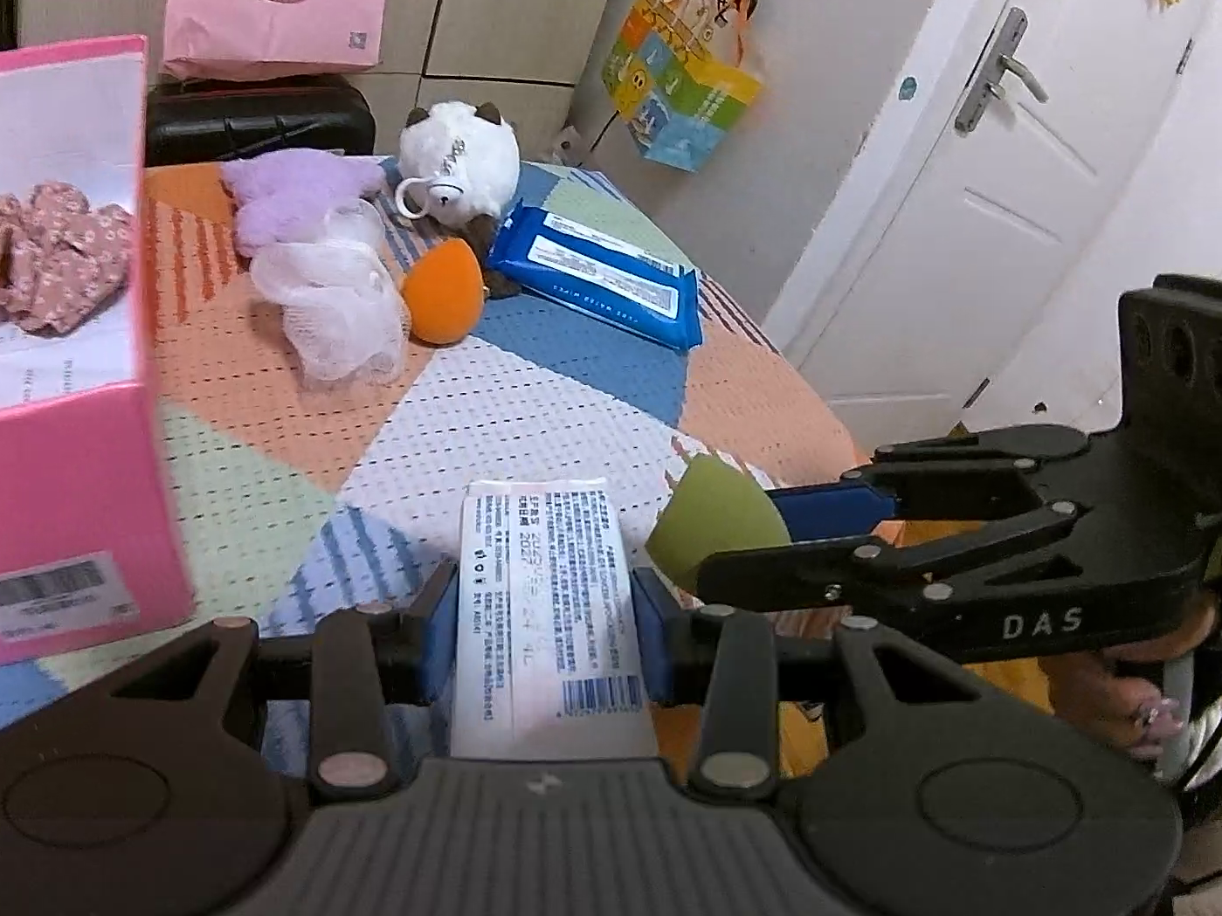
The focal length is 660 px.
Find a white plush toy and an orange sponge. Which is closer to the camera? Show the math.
White plush toy: pixel (459, 161), depth ≈ 35.5 cm
Orange sponge: pixel (445, 297), depth ≈ 29.7 cm
Compare the depths: 29.7 < 35.5
Closer to the camera: orange sponge
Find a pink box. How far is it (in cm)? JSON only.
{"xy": [9, 493], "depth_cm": 10.8}
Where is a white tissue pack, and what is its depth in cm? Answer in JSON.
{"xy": [546, 589], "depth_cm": 14.7}
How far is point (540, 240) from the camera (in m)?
0.370
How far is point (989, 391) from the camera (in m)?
1.429
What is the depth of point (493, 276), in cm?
35.6
